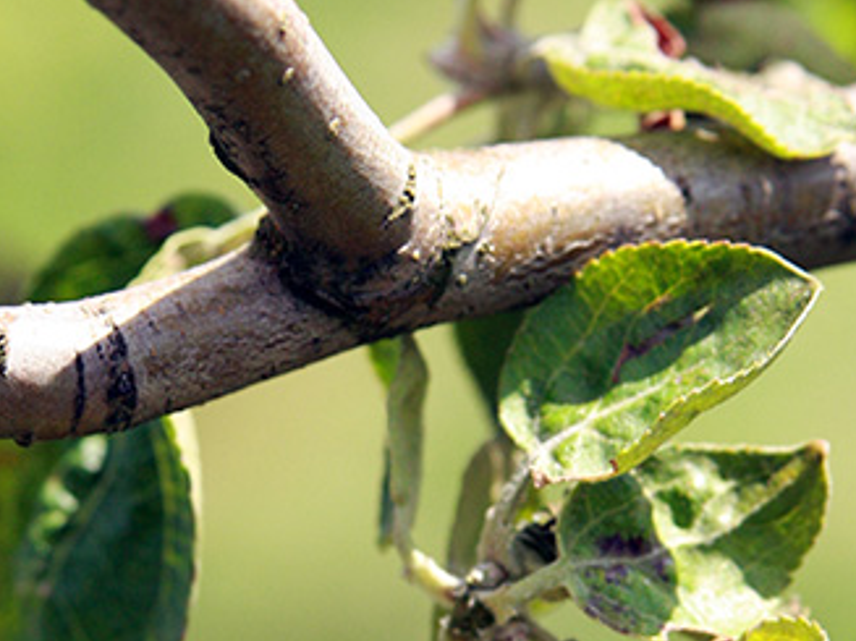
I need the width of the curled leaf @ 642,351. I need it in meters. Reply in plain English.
Maybe 0.020 metres.

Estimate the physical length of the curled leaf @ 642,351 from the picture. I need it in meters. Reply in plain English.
It's about 0.035 metres long.

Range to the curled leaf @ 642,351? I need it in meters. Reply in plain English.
It's 0.329 metres away.

